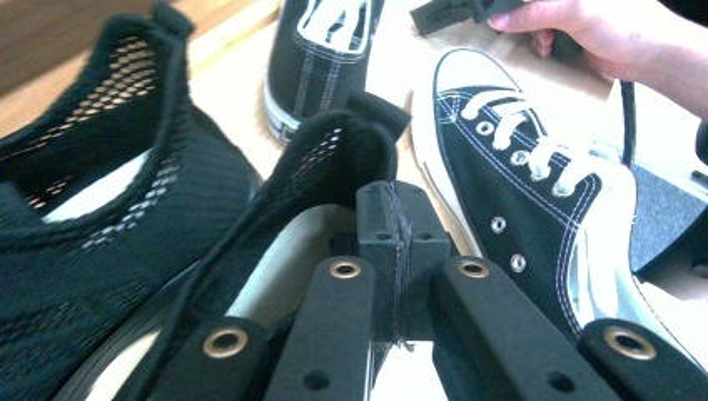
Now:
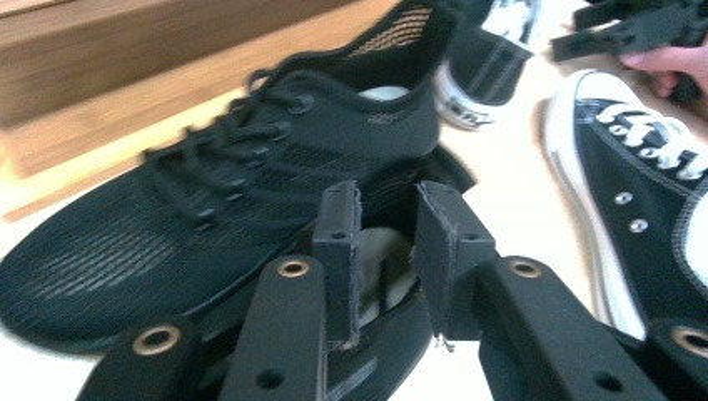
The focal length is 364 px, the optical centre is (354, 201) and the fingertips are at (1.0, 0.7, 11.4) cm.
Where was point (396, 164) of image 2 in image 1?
[165, 273]
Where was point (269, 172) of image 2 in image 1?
out of view
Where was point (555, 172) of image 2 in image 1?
[430, 187]
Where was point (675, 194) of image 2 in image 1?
[551, 219]
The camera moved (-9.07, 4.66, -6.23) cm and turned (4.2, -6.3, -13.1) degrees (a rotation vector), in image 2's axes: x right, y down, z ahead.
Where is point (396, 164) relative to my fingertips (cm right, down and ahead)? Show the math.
In image 1: (165, 273)
Lens distortion: small
Corrected for the turn = (165, 273) rotated by (-4.2, 6.3, 13.1) degrees = (197, 258)
Shift in x = 197 - 396 = -199 px
Pixels from centre = 197 - 354 = -157 px
Depth = (focal length * move right - pixels from centre * move ahead) / shift = (364 * (-9.07) - (-157) * (-6.23)) / (-199) = (-3301.48 - 978.11) / (-199) = -4279.59 / (-199) = 21.5 cm
Right of the camera = (x - centre x) * depth / focal length = (396 - 354) * 21.5 / 364 = 2.5 cm
Down from the camera = (y - centre y) * depth / focal length = (164 - 201) * 21.5 / 364 = -2.2 cm
Offset = (right, down, depth) - fingertips = (2.5, -2.2, 21.5) - (1.0, 0.7, 11.4) = (1.5, -2.9, 10.1) cm
Between the fingers? no
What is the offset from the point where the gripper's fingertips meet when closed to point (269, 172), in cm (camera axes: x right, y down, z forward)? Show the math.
In image 1: out of view, so can't triangulate
Depth by eye: about 17.5 cm
Right of the camera = (x - centre x) * depth / focal length = (269 - 354) * 17.5 / 364 = -4.1 cm
Down from the camera = (y - centre y) * depth / focal length = (172 - 201) * 17.5 / 364 = -1.4 cm
Offset = (right, down, depth) - fingertips = (-4.1, -1.4, 17.5) - (1.0, 0.7, 11.4) = (-5.1, -2.1, 6.1) cm
Between the fingers? no
